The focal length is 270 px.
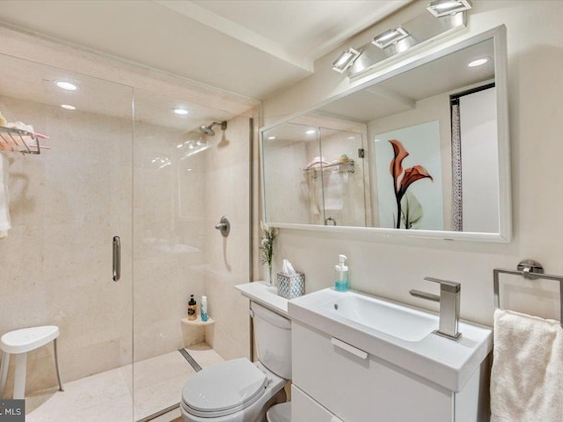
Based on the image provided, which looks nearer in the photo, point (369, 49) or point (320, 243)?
point (369, 49)

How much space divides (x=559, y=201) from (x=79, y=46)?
218 centimetres

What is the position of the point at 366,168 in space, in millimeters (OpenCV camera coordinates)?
(425, -214, 1375)

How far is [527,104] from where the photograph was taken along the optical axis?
0.94 metres

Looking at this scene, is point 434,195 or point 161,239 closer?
point 434,195

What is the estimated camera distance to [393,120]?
127 cm

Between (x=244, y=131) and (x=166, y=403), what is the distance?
2.09 metres

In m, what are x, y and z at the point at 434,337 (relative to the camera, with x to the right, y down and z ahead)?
(0.51, 0.43, 0.93)

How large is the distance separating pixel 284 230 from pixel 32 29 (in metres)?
1.71

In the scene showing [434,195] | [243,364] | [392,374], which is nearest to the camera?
[392,374]

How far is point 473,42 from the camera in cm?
100

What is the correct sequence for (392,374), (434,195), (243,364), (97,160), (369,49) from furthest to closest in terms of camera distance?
(97,160), (243,364), (369,49), (434,195), (392,374)

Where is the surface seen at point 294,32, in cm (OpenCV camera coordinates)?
(6, -95, 144)

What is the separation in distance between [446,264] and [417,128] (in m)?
0.58

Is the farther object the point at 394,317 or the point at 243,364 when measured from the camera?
the point at 243,364

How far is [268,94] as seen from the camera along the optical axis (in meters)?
2.01

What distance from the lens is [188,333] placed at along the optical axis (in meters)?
2.36

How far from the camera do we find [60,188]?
1911mm

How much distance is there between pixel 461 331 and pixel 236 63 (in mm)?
1695

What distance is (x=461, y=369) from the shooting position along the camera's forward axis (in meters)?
0.76

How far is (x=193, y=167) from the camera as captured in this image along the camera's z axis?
2312 millimetres

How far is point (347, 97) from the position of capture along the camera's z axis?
56.0 inches

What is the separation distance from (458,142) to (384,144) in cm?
31
